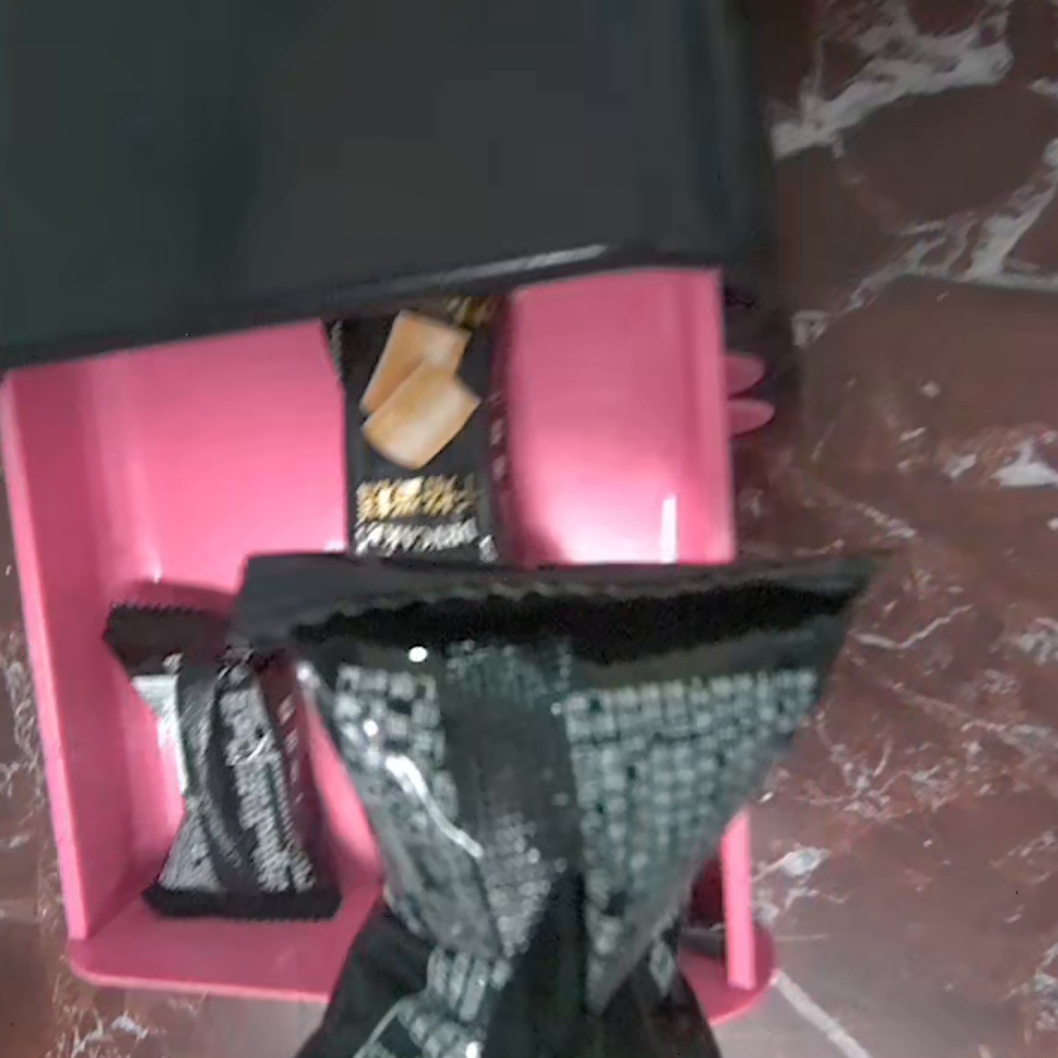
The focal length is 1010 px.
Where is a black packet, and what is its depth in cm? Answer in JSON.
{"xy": [419, 355], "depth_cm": 23.4}
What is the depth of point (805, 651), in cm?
8.8
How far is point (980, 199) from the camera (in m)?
0.350
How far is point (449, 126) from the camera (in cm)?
19.7
